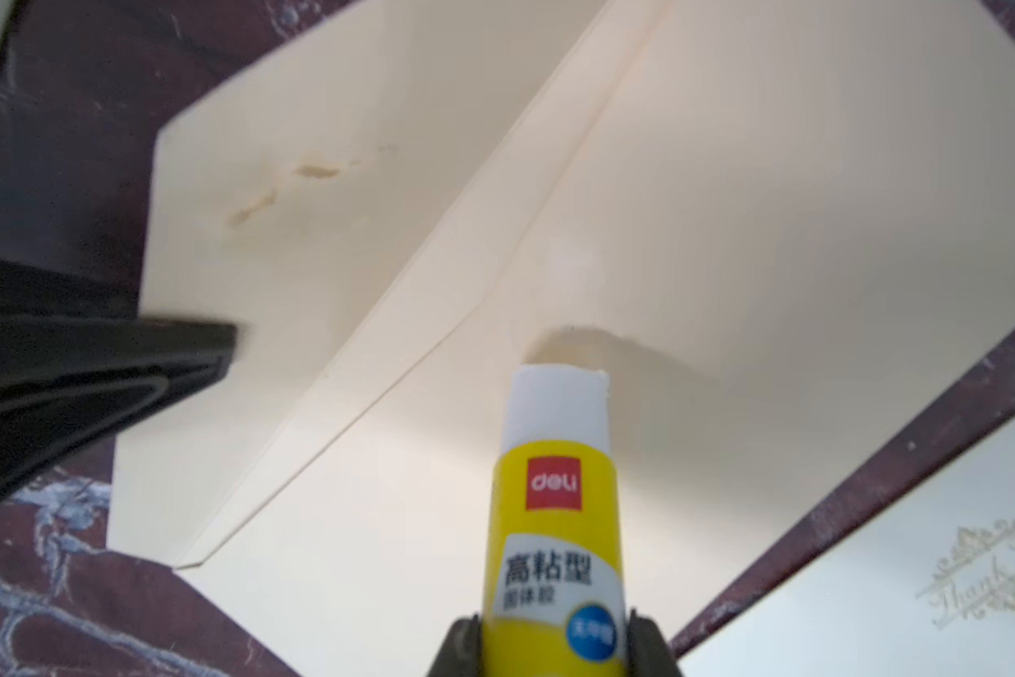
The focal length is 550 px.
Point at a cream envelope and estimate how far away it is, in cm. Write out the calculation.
Location: (833, 189)
Endpoints: (274, 650), (981, 6)
Size in the image = sqrt((981 - 274)**2 + (650 - 6)**2) = 956 px
Real size ~ 22.4 cm
Depth = focal length * real size / size in the image = 550 * 22.4 / 956 = 12.9 cm
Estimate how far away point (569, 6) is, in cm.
11.8
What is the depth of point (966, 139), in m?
0.12
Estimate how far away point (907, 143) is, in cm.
12.0
